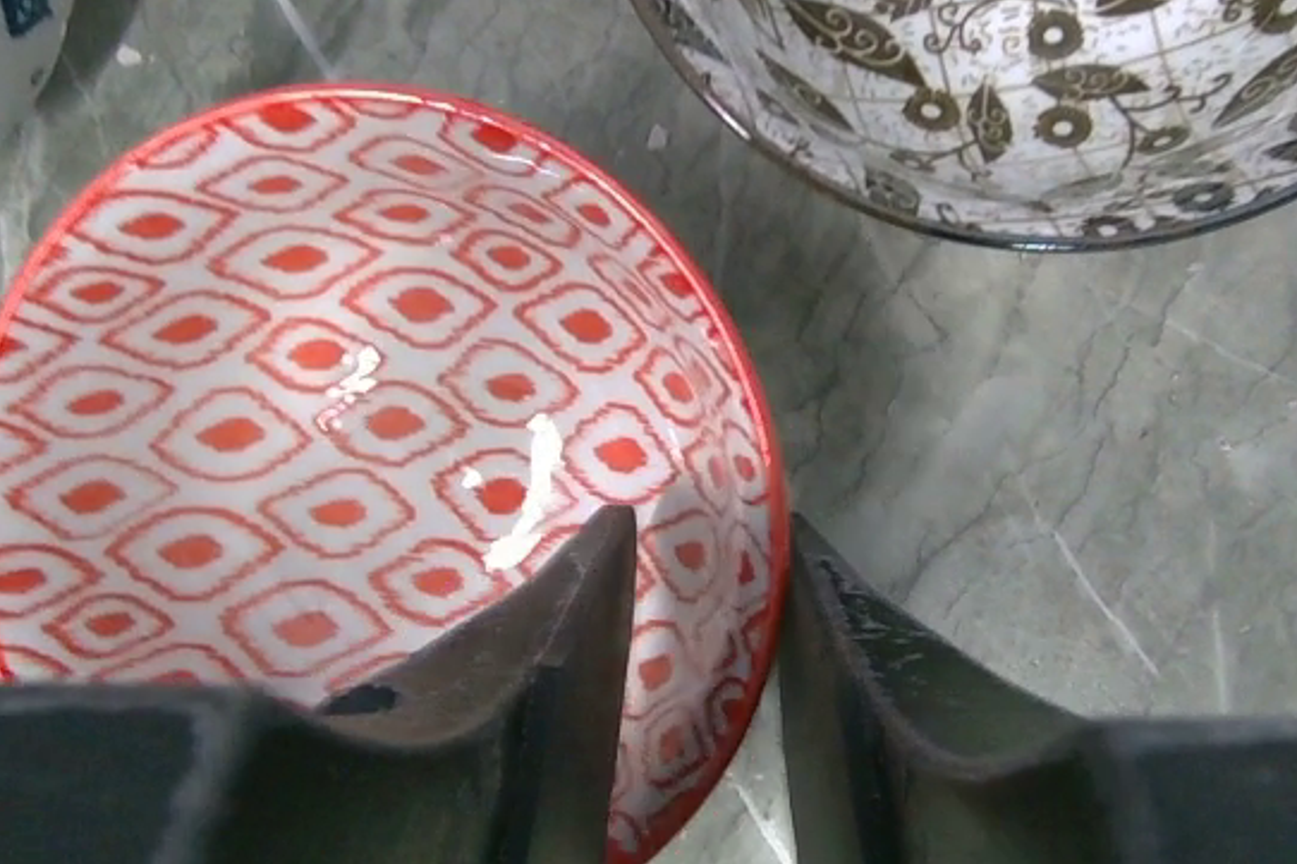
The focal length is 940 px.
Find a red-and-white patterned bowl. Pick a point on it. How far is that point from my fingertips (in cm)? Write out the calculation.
Where the fingertips would meet: pixel (718, 534), depth: about 14.9 cm
Red-and-white patterned bowl: pixel (348, 343), depth: about 16.0 cm
Ahead = object depth - fingertip depth = 16.0 - 14.9 = 1.1 cm
Right of the fingertips: about -6.3 cm
Down from the fingertips: about -3.1 cm
Distance = sqrt(ahead^2 + right^2 + down^2) = sqrt(1.1^2 + (-6.3)^2 + (-3.1)^2) = 7.1 cm
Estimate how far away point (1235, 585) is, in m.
0.17
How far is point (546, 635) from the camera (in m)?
0.10
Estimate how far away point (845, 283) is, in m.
0.17
